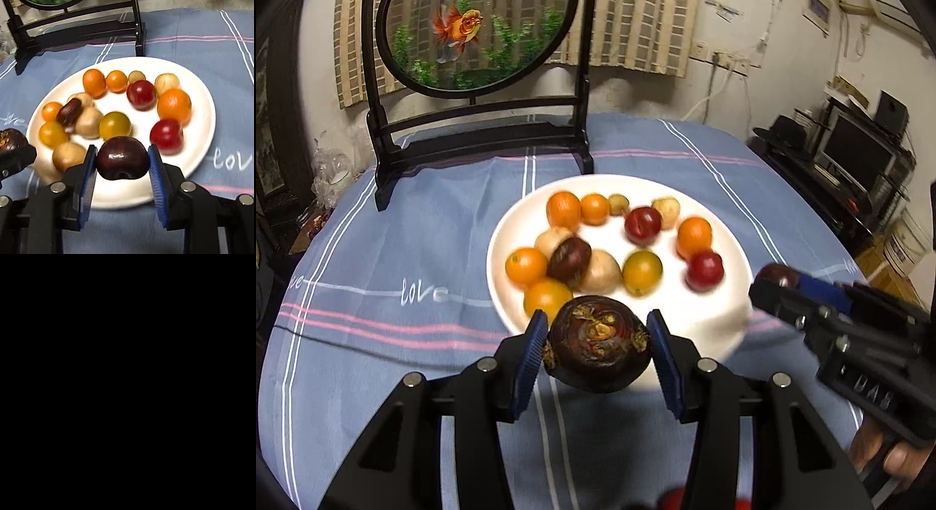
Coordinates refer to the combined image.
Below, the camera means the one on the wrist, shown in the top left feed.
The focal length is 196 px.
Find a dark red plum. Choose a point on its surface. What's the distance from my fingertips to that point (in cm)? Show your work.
Where the fingertips would meet: pixel (125, 154), depth ≈ 12.9 cm
Dark red plum: pixel (121, 156), depth ≈ 10.4 cm
Ahead = object depth − fingertip depth = 10.4 − 12.9 = -2.5 cm
Right of the fingertips ≈ -0.2 cm
Down from the fingertips ≈ -0.6 cm
Total distance = √(ahead² + right² + down²) = √((-2.5)² + (-0.2)² + (-0.6)²) = 2.6 cm
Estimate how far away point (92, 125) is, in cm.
24.4
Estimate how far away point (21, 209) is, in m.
0.065
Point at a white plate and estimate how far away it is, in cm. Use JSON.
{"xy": [202, 147], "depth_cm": 18.3}
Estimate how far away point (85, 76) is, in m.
0.302
